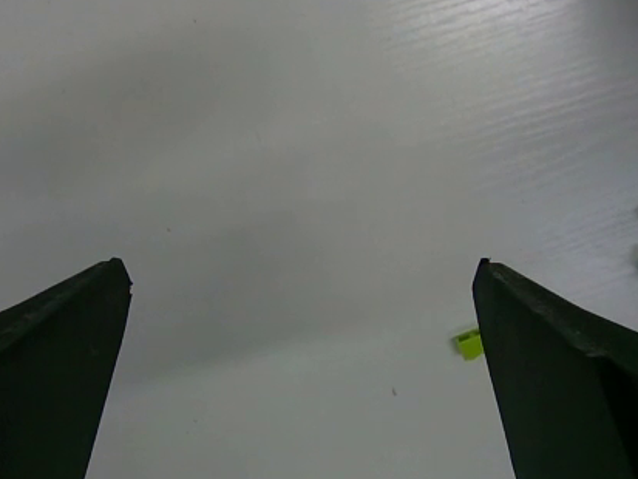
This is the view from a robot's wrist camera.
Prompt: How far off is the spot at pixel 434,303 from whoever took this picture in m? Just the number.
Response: 0.283

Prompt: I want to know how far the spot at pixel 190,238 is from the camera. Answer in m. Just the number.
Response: 0.277

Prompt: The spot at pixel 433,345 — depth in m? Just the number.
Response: 0.290

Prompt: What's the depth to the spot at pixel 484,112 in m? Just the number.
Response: 0.255

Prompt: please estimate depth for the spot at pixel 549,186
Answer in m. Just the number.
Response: 0.265

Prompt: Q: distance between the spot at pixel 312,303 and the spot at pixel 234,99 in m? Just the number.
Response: 0.100

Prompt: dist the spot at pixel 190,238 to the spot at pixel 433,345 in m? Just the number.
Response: 0.124

